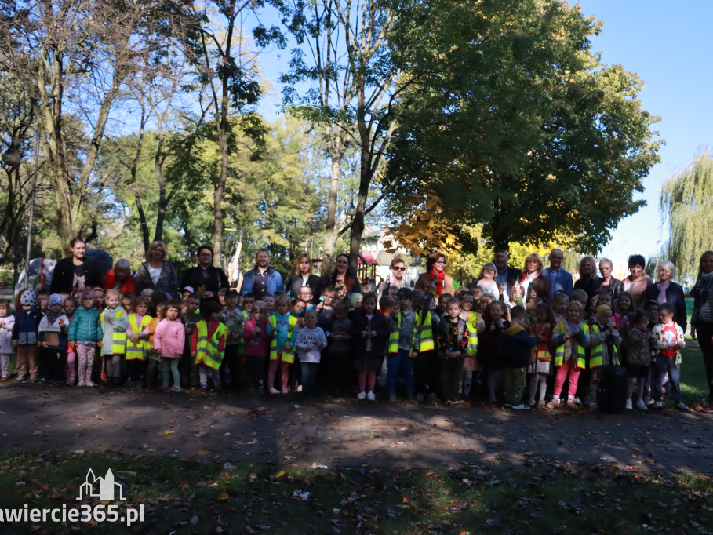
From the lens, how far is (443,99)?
17393 millimetres

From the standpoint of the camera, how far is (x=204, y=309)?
36.5 feet

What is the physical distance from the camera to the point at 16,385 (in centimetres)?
1071

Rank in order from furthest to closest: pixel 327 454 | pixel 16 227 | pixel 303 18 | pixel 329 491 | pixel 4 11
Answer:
1. pixel 16 227
2. pixel 303 18
3. pixel 4 11
4. pixel 327 454
5. pixel 329 491

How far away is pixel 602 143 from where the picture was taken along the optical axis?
2696cm

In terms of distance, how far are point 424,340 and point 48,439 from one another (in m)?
5.27

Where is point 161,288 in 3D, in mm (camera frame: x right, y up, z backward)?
(-3165, -337, -12002)

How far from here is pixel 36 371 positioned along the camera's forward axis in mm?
11268

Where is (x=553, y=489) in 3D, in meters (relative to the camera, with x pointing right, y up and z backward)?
(1.70, -1.91, -6.30)

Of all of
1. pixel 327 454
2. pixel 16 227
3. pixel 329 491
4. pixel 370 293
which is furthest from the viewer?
pixel 16 227

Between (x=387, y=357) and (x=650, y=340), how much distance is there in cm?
385

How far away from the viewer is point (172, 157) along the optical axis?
89.1 ft

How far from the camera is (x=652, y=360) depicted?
34.9 feet

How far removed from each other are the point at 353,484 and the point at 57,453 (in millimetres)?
2792

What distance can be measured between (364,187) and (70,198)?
23.5ft

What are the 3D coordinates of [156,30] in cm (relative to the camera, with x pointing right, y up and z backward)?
(-469, 554, -1735)

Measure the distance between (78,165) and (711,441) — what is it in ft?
85.4

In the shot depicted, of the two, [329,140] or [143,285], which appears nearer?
[143,285]

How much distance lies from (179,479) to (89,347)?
5331 millimetres

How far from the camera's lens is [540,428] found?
888cm

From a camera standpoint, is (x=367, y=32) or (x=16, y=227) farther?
(x=16, y=227)

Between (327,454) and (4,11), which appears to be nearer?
(327,454)

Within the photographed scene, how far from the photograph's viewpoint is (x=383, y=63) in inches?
710
